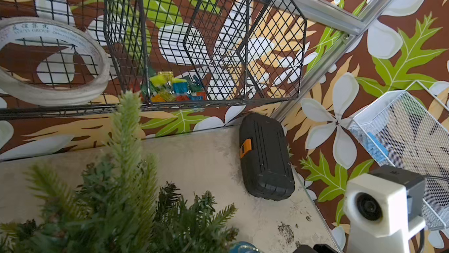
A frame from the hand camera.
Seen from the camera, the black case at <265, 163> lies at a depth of 60 cm.
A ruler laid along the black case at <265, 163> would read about 25 cm.
